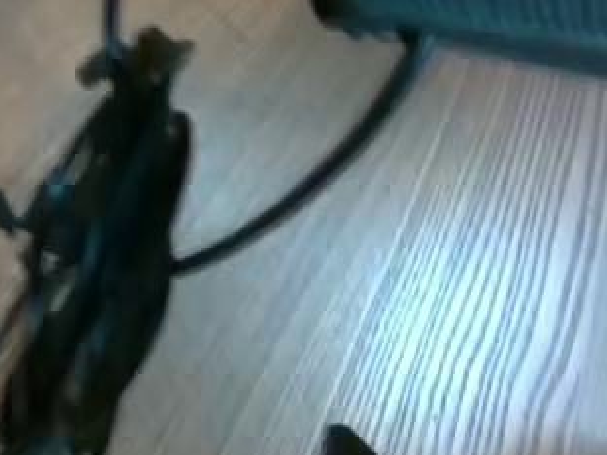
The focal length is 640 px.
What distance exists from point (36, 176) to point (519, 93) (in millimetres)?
345

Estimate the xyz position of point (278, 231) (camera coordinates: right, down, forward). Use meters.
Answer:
(-0.013, 0.002, 0.316)

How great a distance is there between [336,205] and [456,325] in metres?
0.09

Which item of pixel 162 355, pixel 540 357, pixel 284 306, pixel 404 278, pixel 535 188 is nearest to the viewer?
pixel 162 355

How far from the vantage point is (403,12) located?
7.8cm

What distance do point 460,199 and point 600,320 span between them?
12.3cm

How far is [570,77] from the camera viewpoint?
0.52m

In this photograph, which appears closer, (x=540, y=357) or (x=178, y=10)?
(x=178, y=10)

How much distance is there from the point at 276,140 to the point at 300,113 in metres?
0.03

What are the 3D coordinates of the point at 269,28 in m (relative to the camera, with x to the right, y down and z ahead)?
(-0.020, -0.112, 0.361)

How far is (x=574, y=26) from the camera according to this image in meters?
0.08

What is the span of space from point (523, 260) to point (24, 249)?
0.967 feet

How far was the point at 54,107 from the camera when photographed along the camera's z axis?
27.1 centimetres

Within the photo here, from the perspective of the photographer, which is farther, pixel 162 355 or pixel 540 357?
pixel 540 357

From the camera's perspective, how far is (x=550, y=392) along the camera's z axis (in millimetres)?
385

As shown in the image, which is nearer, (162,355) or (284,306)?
(162,355)

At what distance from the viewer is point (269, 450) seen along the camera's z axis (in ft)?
0.90

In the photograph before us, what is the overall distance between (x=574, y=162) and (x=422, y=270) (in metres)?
0.18

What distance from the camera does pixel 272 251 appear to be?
12.22 inches

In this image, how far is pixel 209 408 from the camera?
265 mm

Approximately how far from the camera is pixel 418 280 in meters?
0.36

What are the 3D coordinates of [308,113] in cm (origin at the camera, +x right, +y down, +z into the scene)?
(0.2, -6.3, 35.5)

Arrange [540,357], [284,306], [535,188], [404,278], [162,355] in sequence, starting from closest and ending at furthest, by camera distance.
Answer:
[162,355] → [284,306] → [404,278] → [540,357] → [535,188]
